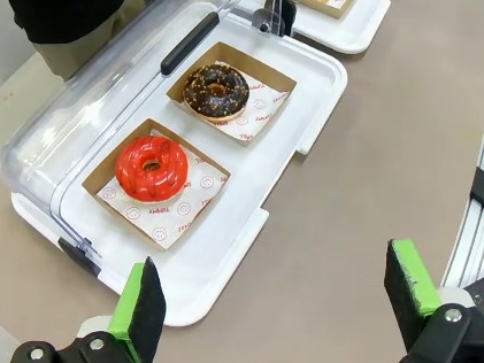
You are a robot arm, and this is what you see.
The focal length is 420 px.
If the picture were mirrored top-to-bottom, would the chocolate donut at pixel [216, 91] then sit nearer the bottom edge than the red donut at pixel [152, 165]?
yes
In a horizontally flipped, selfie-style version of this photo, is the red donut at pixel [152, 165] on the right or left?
right
